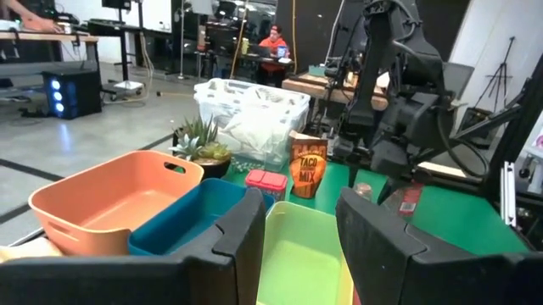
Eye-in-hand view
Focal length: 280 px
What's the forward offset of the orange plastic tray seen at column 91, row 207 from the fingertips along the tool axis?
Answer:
around 10.9 in
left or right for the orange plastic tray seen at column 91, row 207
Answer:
left
